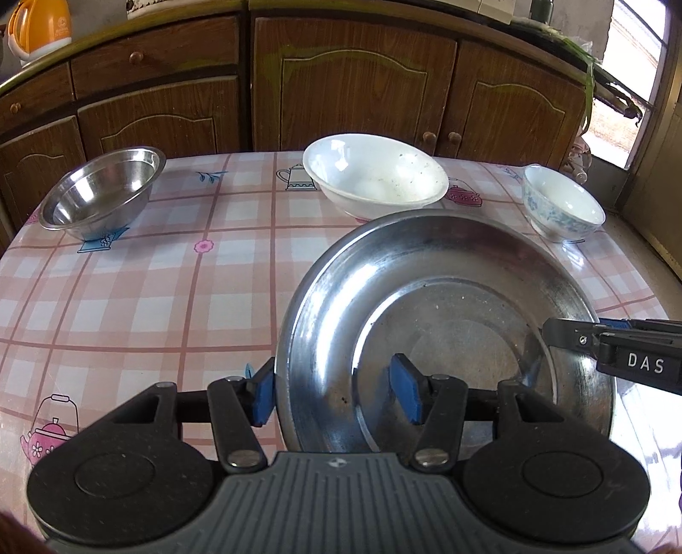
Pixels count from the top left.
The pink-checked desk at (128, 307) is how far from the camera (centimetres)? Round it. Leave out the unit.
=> 22
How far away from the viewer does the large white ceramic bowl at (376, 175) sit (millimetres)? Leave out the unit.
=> 363
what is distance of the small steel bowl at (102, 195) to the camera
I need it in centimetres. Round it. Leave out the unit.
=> 30
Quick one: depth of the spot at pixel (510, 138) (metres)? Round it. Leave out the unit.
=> 0.58
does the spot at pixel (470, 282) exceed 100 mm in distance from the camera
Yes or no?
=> Yes.
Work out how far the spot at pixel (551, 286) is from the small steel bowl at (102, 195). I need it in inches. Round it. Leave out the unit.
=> 19
